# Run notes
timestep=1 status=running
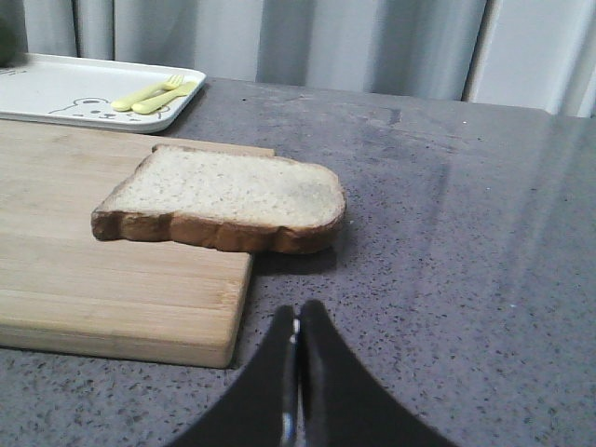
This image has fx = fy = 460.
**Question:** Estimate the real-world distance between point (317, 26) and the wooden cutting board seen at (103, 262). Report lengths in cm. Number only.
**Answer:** 56.7

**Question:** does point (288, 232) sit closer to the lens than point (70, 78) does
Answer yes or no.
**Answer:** Yes

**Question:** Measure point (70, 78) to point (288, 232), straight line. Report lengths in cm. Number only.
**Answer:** 48.8

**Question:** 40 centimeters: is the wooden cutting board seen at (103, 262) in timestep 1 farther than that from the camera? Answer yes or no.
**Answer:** No

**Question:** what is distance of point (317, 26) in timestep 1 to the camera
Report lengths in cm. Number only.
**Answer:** 69.6

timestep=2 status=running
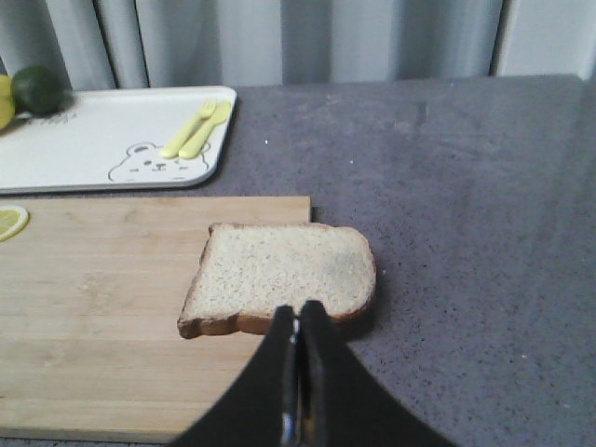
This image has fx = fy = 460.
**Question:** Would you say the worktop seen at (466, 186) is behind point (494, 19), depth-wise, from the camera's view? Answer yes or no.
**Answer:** No

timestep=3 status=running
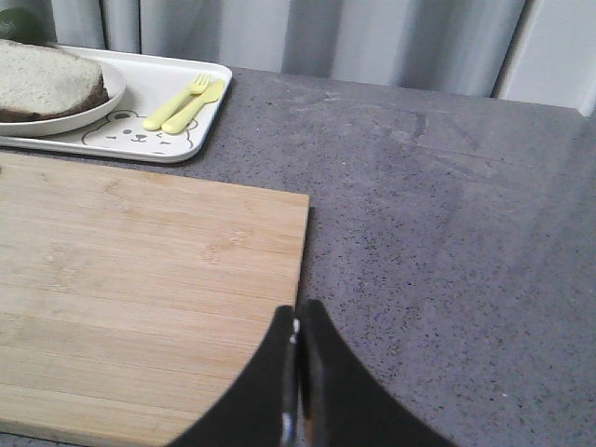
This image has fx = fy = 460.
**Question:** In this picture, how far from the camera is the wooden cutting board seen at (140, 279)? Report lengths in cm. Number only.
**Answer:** 32.3

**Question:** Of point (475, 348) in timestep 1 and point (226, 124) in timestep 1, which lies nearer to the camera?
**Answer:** point (475, 348) in timestep 1

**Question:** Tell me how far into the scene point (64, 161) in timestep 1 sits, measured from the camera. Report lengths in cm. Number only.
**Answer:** 34.1

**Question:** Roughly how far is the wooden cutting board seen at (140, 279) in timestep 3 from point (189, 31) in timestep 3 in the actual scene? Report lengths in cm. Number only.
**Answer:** 51.7

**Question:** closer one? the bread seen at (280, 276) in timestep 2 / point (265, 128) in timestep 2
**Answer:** bread seen at (280, 276) in timestep 2

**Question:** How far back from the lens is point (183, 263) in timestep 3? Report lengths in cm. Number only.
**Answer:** 33.9

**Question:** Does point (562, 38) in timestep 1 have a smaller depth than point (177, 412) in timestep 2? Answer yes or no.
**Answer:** No

